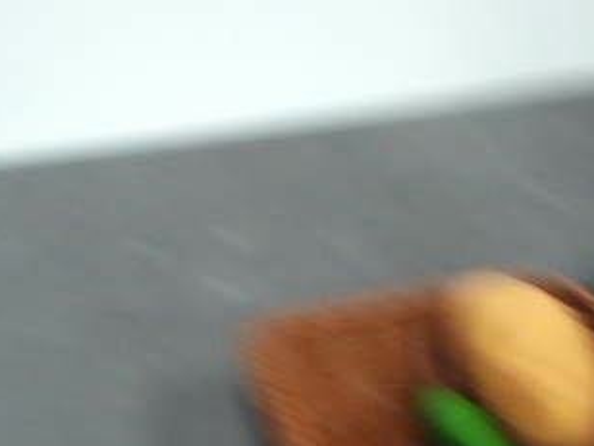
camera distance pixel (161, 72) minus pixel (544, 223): 126 millimeters
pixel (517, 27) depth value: 877 millimeters
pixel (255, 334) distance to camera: 445 millimeters
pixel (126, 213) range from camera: 701 millimeters
